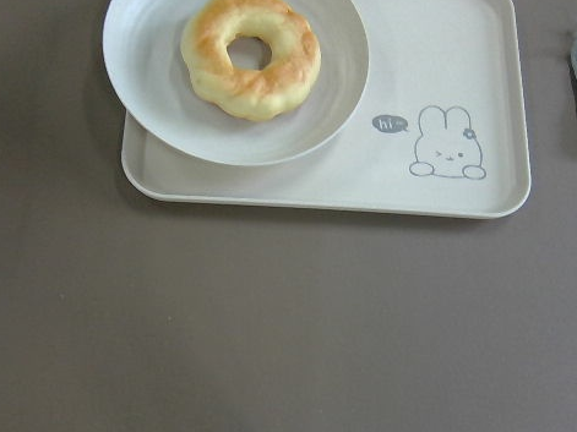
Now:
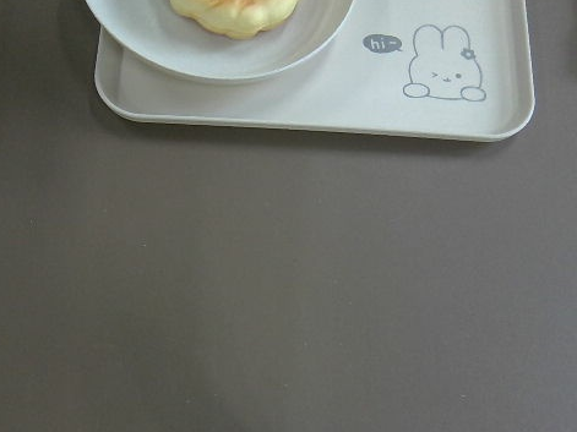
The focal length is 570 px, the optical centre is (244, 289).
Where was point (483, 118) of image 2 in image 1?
[483, 196]
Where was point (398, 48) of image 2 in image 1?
[405, 128]
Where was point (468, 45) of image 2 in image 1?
[469, 126]
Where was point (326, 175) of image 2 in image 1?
[339, 251]
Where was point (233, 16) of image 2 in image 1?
[253, 104]
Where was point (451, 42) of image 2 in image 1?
[453, 122]
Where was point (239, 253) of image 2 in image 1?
[259, 328]
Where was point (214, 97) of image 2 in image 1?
[233, 176]
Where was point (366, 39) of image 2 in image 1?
[375, 120]
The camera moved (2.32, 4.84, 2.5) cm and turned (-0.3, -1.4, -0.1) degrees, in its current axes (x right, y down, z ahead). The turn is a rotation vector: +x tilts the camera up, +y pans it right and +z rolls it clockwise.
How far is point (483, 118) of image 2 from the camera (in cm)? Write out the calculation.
Match in image 1: (483, 196)
Lens distortion: small
Without the rotation = (483, 196) rotated by (0.3, 1.4, 0.1) degrees = (500, 192)
Shift in y = 192 - 118 = 74 px
Pixels from centre = 192 - 289 = -97 px
Depth = (focal length * move down - pixels from centre * move ahead) / shift = (570 * 4.84 - (-97) * 2.5) / 74 = (2758.8 - (-242.5)) / 74 = 3001.3 / 74 = 40.6 cm
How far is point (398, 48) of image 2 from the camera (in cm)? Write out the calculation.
Match in image 1: (405, 128)
Lens distortion: small
Without the rotation = (405, 128) rotated by (0.3, 1.4, 0.1) degrees = (421, 124)
Shift in y = 124 - 48 = 76 px
Pixels from centre = 124 - 289 = -165 px
Depth = (focal length * move down - pixels from centre * move ahead) / shift = (570 * 4.84 - (-165) * 2.5) / 76 = (2758.8 - (-412.5)) / 76 = 3171.3 / 76 = 41.7 cm
